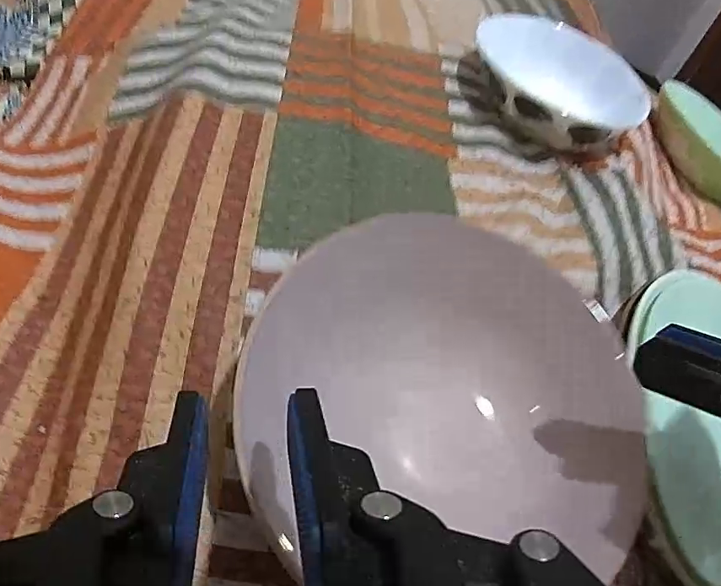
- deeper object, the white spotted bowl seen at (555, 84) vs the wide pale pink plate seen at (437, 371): the white spotted bowl
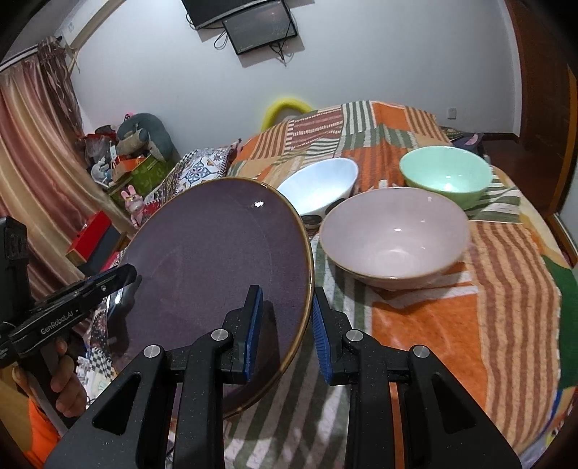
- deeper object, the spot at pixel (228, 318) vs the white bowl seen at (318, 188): the white bowl seen at (318, 188)
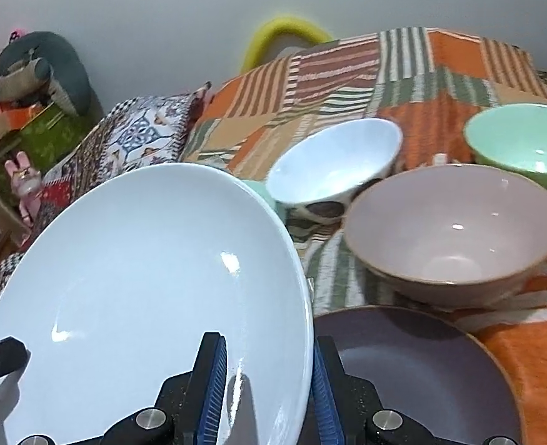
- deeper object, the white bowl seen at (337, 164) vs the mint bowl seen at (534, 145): the white bowl
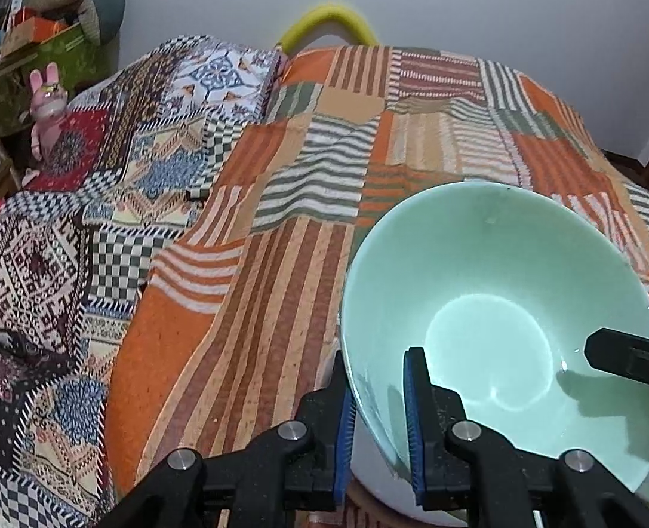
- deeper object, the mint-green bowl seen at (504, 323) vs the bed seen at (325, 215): the bed
